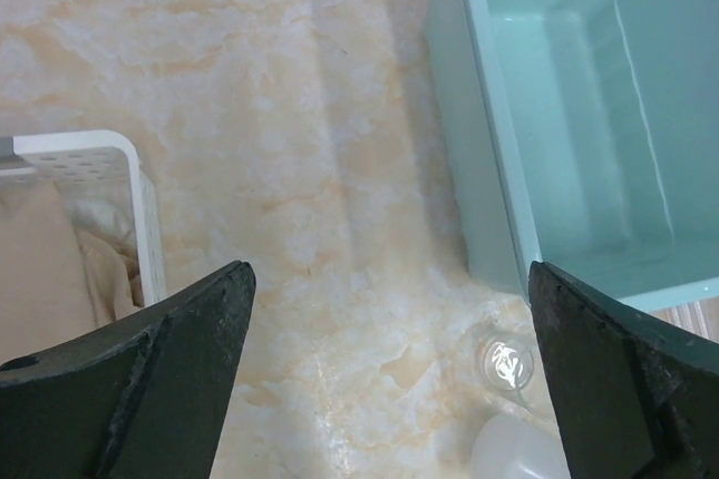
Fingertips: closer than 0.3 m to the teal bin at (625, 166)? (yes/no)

No.

